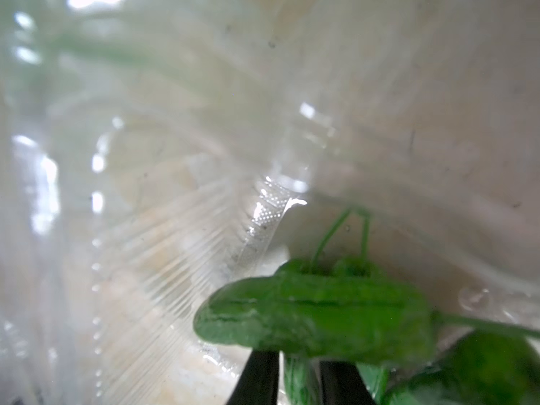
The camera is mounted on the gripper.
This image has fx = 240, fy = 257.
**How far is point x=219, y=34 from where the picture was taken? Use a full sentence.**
The range from the camera to point x=219, y=34 is 8.0 cm.

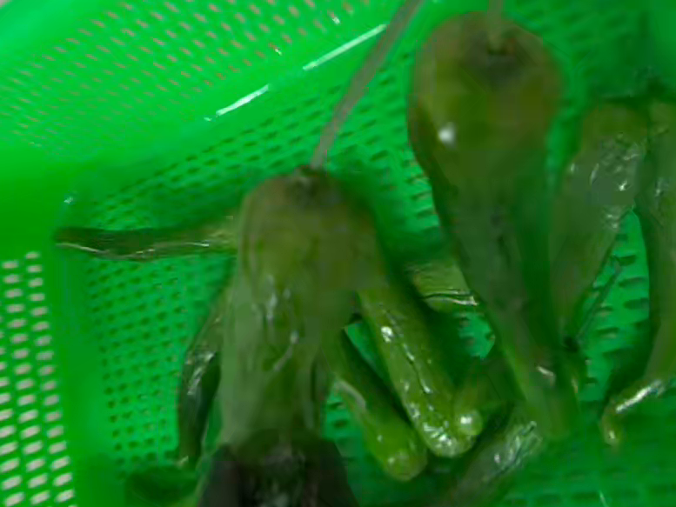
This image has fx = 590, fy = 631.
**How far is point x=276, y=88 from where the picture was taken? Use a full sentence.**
The range from the camera to point x=276, y=88 is 26.8 cm.

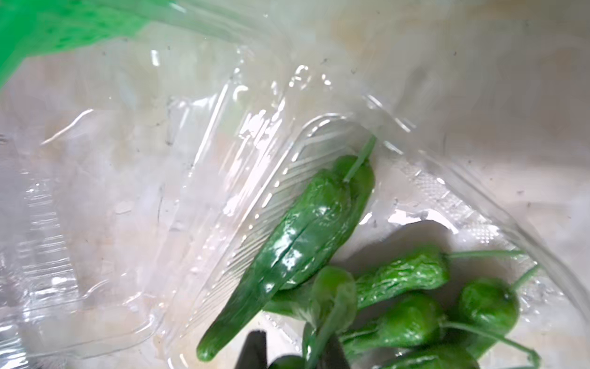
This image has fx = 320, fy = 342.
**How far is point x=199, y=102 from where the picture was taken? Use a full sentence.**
The range from the camera to point x=199, y=102 is 18.8 cm.

